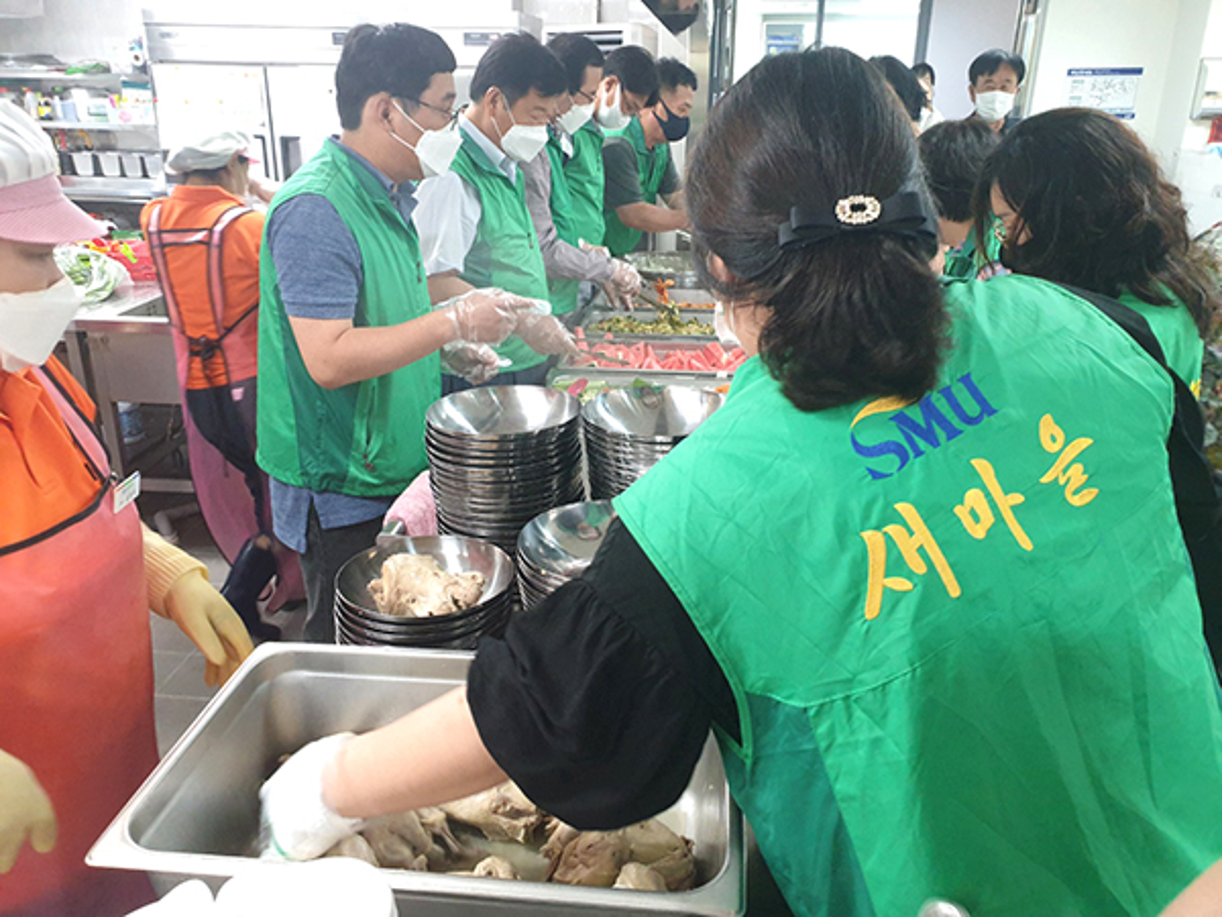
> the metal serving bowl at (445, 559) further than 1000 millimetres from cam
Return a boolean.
true
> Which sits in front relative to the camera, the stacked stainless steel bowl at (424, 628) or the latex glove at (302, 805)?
The latex glove, I think.
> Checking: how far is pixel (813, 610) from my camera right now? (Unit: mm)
It's about 974 millimetres away.
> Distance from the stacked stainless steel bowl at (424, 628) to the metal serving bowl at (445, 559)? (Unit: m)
Somewhere around 0.198 metres.
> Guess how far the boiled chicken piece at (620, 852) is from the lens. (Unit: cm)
Depth: 122.0 centimetres.
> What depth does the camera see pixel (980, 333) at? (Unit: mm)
I'd estimate 1080 millimetres.
